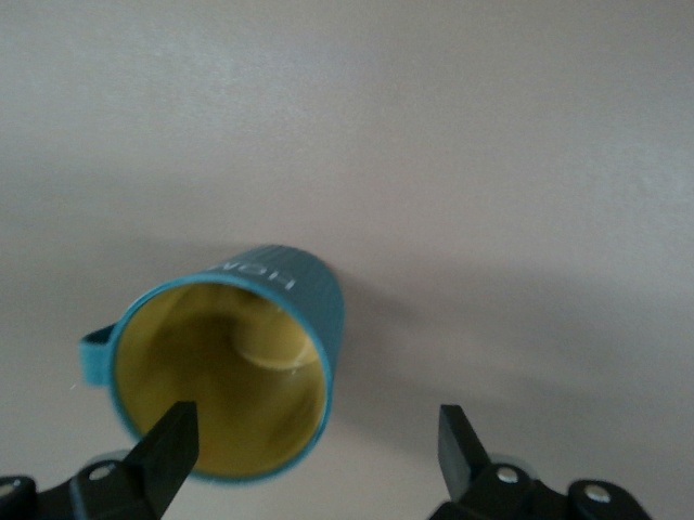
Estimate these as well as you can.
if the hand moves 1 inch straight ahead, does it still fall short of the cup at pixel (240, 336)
yes
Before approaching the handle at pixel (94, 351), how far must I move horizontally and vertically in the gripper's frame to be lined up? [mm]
The gripper should go 97 millimetres left and 20 millimetres up.
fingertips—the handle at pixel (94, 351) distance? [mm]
About 100 millimetres.
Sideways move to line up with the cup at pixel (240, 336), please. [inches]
It's 2.1 inches left.
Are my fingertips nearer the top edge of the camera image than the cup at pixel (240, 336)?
No.
